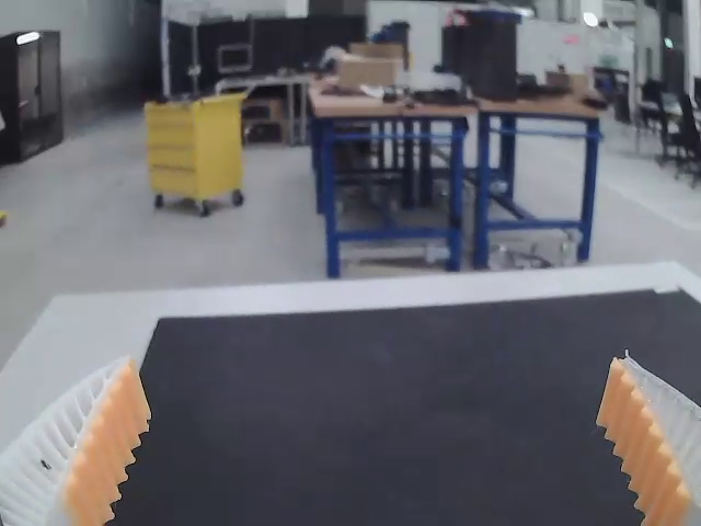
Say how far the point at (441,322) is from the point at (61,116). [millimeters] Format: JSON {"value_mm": 8400}
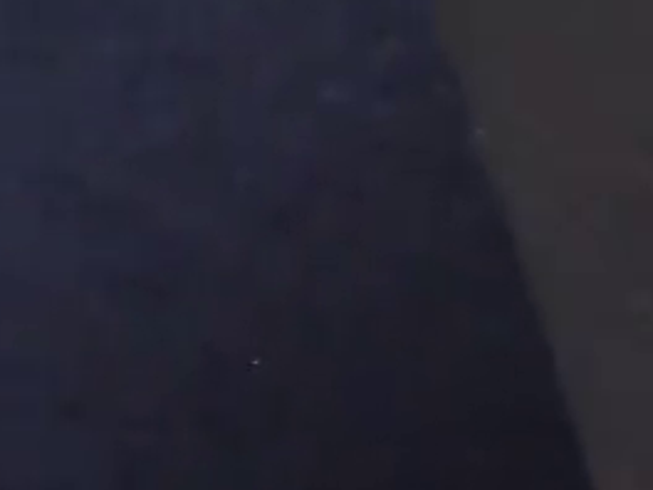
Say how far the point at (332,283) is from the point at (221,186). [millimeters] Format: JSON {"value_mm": 31}
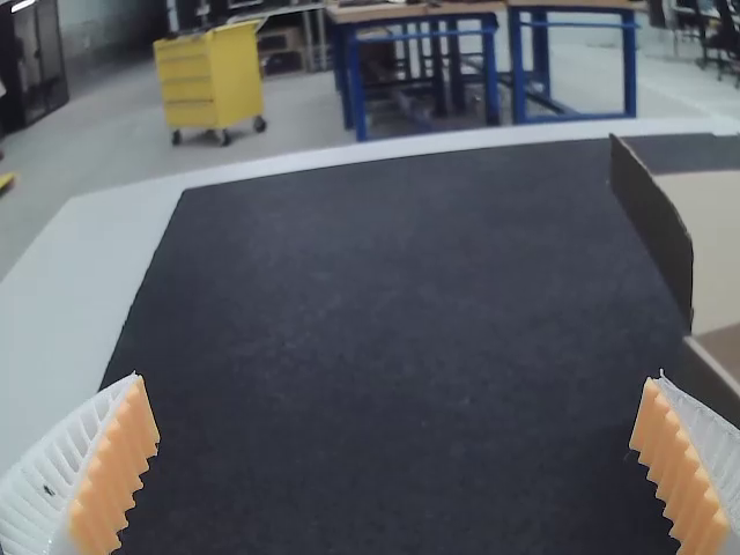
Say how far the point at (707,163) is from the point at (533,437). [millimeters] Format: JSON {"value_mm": 693}
